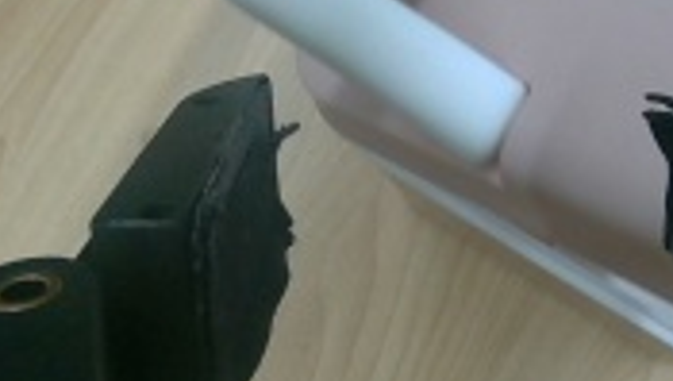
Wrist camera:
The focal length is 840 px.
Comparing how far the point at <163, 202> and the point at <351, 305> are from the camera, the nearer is the point at <163, 202>.
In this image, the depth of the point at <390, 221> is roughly 35.3 centimeters.
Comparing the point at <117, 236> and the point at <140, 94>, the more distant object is the point at <140, 94>.
